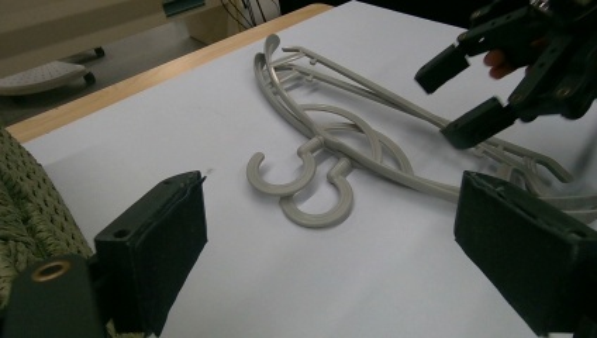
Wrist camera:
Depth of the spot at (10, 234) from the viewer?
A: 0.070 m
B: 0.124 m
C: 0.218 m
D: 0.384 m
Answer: B: 0.124 m
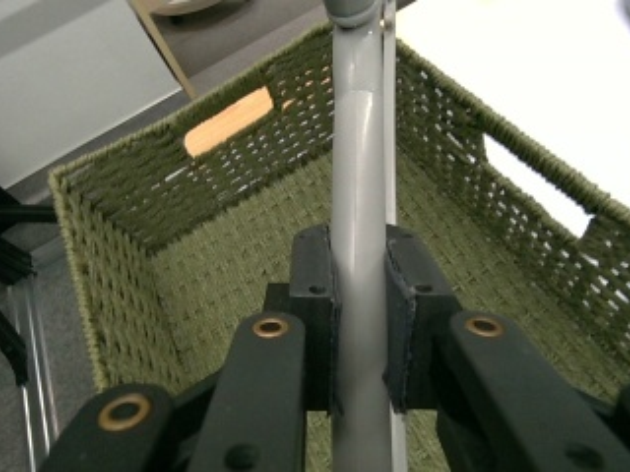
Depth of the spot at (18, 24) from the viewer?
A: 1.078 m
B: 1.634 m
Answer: A: 1.078 m
